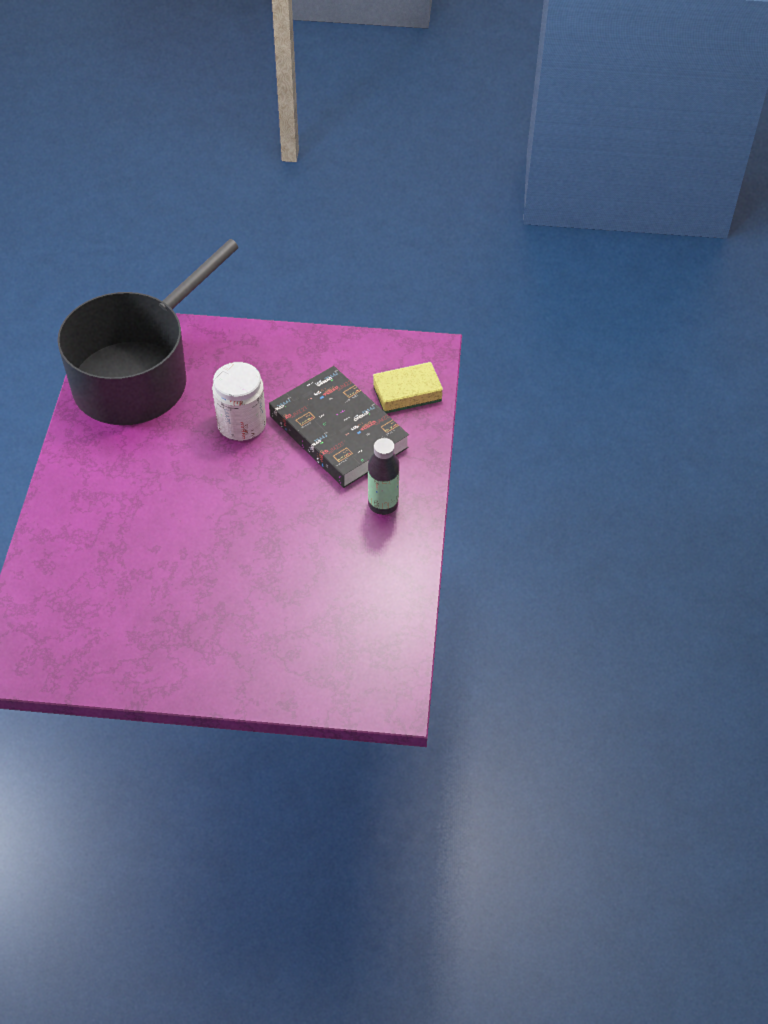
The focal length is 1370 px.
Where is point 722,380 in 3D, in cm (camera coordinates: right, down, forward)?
(82.0, -31.8, 330.9)

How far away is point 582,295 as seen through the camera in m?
3.49

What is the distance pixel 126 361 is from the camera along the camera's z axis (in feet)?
7.70

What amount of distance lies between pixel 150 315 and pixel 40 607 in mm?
565

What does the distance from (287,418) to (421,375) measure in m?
0.24

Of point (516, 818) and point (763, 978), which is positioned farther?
point (516, 818)

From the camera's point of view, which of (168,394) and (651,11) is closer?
(168,394)

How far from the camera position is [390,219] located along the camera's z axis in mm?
3662

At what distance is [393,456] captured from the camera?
2.07m

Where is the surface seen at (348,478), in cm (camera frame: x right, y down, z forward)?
(-5.7, -5.3, 218.0)

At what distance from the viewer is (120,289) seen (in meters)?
3.48

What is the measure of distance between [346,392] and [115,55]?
230.8 cm

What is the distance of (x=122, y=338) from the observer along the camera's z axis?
2.37 meters

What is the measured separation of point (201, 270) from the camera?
7.561 feet

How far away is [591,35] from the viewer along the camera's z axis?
10.467 feet

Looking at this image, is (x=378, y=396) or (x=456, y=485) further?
(x=456, y=485)

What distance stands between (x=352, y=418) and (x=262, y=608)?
14.82 inches

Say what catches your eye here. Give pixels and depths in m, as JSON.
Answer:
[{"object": "jar", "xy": [239, 401], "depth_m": 2.171}, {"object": "sponge", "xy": [407, 387], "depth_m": 2.279}]
